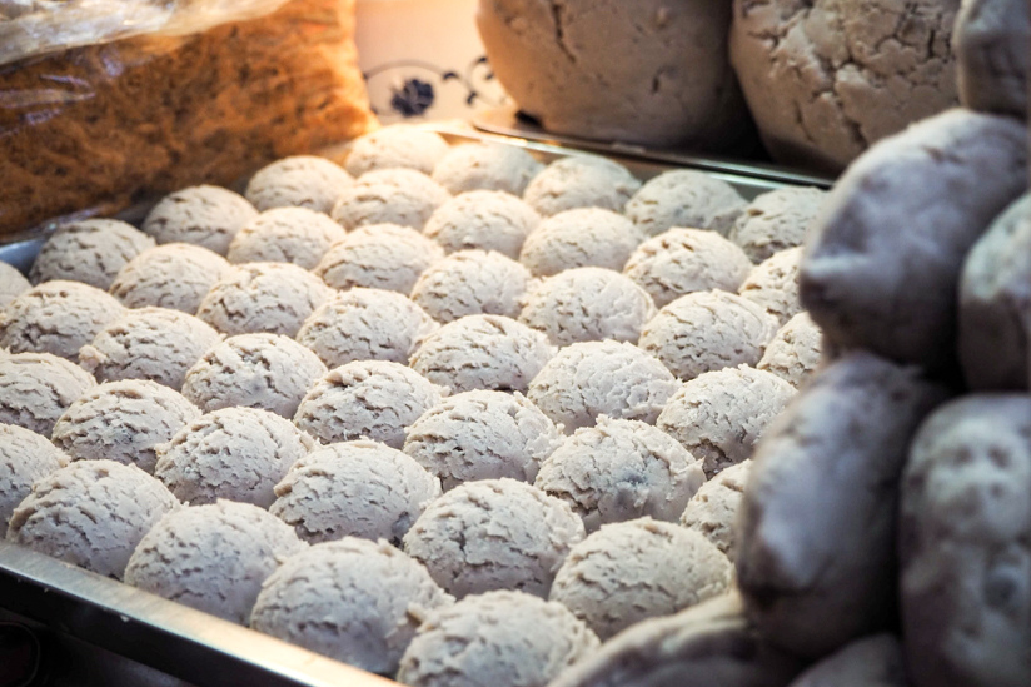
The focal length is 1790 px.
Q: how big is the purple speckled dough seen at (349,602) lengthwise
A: 2.1 inches
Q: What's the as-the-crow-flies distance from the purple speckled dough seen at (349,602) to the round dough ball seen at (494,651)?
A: 2.1 inches
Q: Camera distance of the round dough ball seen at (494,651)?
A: 18.3 inches
